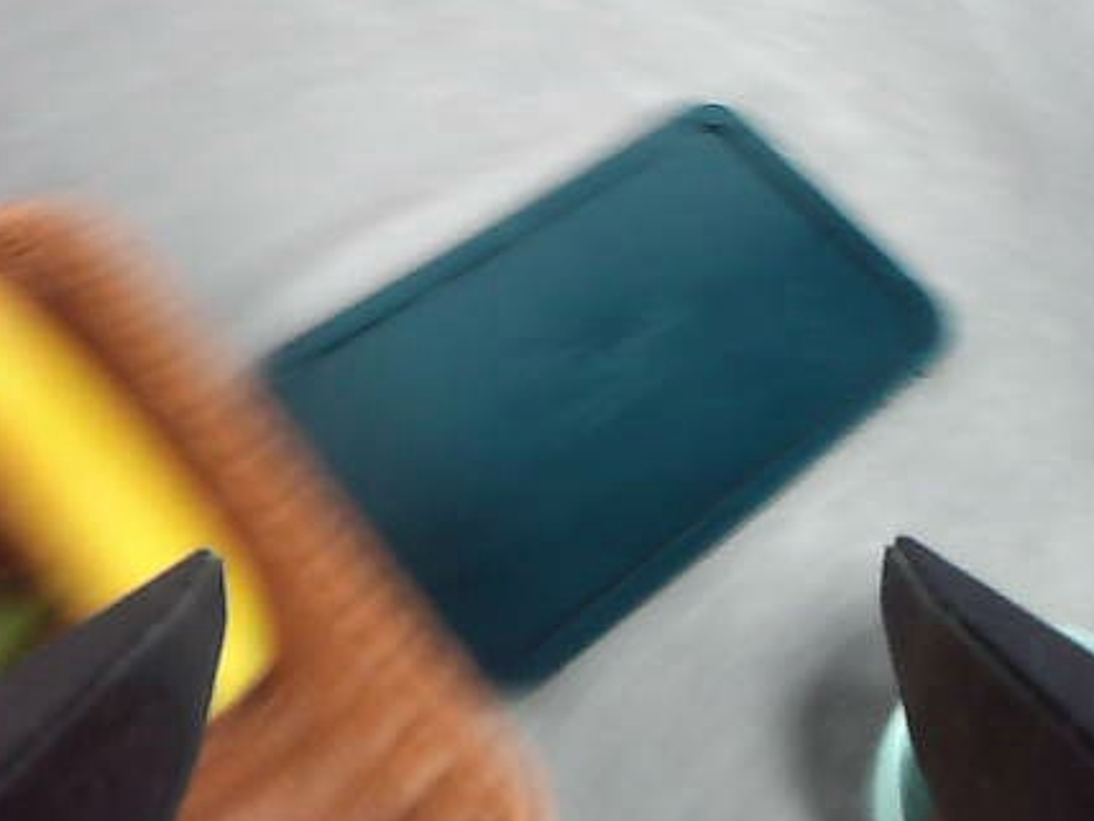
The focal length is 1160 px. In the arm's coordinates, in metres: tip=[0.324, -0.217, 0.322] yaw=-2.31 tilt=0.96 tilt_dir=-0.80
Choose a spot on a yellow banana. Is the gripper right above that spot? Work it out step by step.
Yellow banana: at (98, 502)
Spot straight below the gripper: below the image
Error right in the image ~ -0.129 m
Error up in the image ~ 0.111 m
Image right, in the arm's axes = (cos(yaw), sin(yaw)) = (cos(-2.31), sin(-2.31)) = (-0.674, -0.739)
Image up, in the arm's axes = (-sin(yaw), cos(yaw)) = (0.739, -0.674)
Move = error right * image right + error up * image up = -0.129 * (-0.674, -0.739) + 0.111 * (0.739, -0.674) = (0.169, 0.021) m
New position = tip + move = (0.324, -0.217) + (0.169, 0.021) = (0.493, -0.196) m
Length of the move = sqrt(0.169**2 + 0.021**2) = 0.170 m
Lined up (within 0.02 m)? 0.170 >= 0.02, so no
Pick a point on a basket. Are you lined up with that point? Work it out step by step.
Basket: at (366, 783)
Spot straight below the gripper: below the image
Error right in the image ~ -0.040 m
Error up in the image ~ 0.037 m
Image right, in the arm's axes = (cos(yaw), sin(yaw)) = (cos(-2.31), sin(-2.31)) = (-0.674, -0.739)
Image up, in the arm's axes = (-sin(yaw), cos(yaw)) = (0.739, -0.674)
Move = error right * image right + error up * image up = -0.040 * (-0.674, -0.739) + 0.037 * (0.739, -0.674) = (0.054, 0.005) m
New position = tip + move = (0.324, -0.217) + (0.054, 0.005) = (0.378, -0.212) m
Length of the move = sqrt(0.054**2 + 0.005**2) = 0.054 m
Lined up (within 0.02 m)? 0.054 >= 0.02, so no
